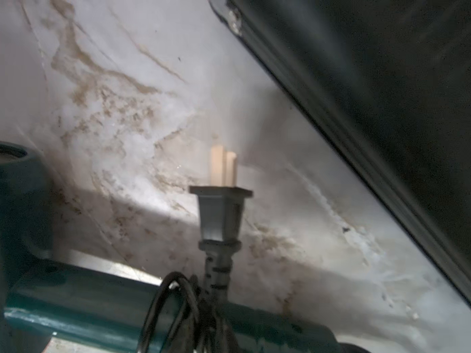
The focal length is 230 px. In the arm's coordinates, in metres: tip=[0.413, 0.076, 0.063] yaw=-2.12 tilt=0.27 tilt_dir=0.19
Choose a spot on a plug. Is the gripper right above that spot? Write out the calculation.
Plug: at (220, 214)
Where the gripper would land: (207, 331)
Error right in the picture: about 0.003 m
Error up in the picture: about 0.045 m
Picture right, in the arm's axes = (cos(yaw), sin(yaw)) = (cos(-2.12), sin(-2.12)) = (-0.522, -0.853)
Picture up, in the arm's axes = (-sin(yaw), cos(yaw)) = (0.853, -0.522)
Move = error right * picture right + error up * picture up = 0.003 * (-0.522, -0.853) + 0.045 * (0.853, -0.522) = (0.037, -0.026) m
Goal = tip + move = (0.413, 0.076) + (0.037, -0.026) = (0.450, 0.050) m
Distance to move = sqrt(0.037^2 + (-0.026)^2) = 0.045 m
Lined up (within 0.02 m)? 0.045 >= 0.02, so no
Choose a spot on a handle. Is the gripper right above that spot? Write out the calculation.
Handle: at (97, 309)
Where the gripper would land: (207, 331)
Error right in the picture: about -0.054 m
Error up in the picture: about 0.000 m
Picture right, in the arm's axes = (cos(yaw), sin(yaw)) = (cos(-2.12), sin(-2.12)) = (-0.522, -0.853)
Picture up, in the arm's axes = (-sin(yaw), cos(yaw)) = (0.853, -0.522)
Move = error right * picture right + error up * picture up = -0.054 * (-0.522, -0.853) + 0.000 * (0.853, -0.522) = (0.028, 0.046) m
Goal = tip + move = (0.413, 0.076) + (0.028, 0.046) = (0.441, 0.122) m
Distance to move = sqrt(0.028^2 + 0.046^2) = 0.054 m
Lined up (within 0.02 m)? 0.054 >= 0.02, so no
